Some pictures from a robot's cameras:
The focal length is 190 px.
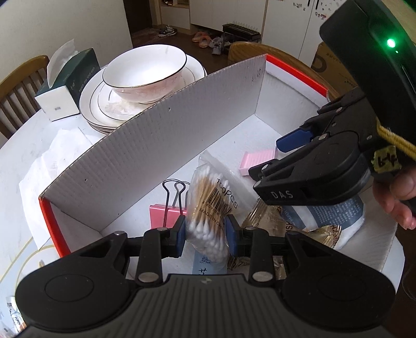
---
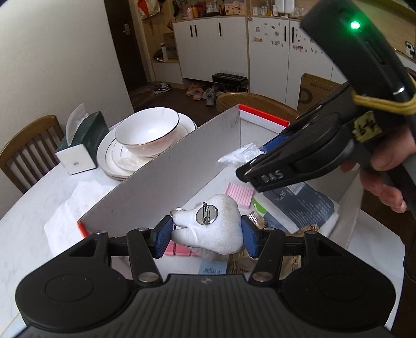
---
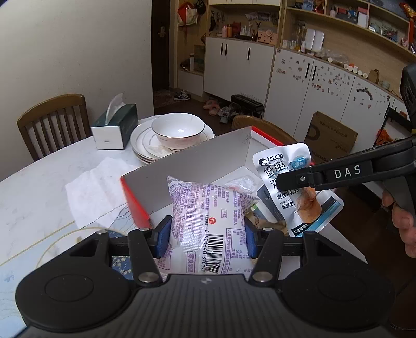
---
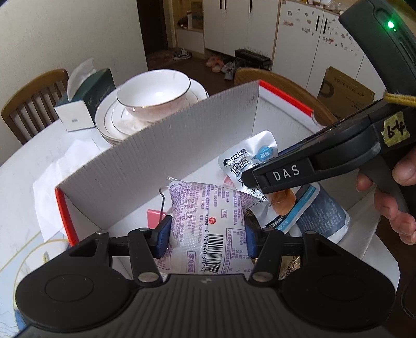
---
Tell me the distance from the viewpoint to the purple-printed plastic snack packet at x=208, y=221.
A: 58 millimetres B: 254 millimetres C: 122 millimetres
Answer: C
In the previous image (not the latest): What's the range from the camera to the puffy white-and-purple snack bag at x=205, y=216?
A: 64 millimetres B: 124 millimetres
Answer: B
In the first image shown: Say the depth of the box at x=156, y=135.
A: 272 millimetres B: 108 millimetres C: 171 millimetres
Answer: C
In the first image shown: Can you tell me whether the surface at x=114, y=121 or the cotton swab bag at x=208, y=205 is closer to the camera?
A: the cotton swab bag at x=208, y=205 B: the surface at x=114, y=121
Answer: A
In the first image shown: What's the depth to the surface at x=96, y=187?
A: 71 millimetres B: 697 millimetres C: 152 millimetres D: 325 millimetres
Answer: C
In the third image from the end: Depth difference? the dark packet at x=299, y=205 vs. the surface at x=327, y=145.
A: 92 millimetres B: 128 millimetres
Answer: B
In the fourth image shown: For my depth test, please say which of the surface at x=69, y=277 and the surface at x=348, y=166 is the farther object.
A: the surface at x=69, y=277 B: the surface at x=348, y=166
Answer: B
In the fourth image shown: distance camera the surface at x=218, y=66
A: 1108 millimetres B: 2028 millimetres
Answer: B
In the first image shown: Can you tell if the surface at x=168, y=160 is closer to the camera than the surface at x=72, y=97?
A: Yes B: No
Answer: A
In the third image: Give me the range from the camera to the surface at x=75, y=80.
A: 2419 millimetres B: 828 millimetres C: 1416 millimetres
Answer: B
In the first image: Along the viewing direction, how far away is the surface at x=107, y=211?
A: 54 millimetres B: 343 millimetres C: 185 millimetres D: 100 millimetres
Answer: C
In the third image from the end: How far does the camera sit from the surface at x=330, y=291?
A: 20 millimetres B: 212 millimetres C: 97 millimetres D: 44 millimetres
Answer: D
